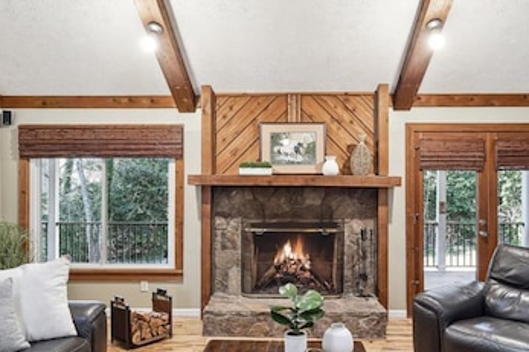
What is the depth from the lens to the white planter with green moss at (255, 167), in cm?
461.3
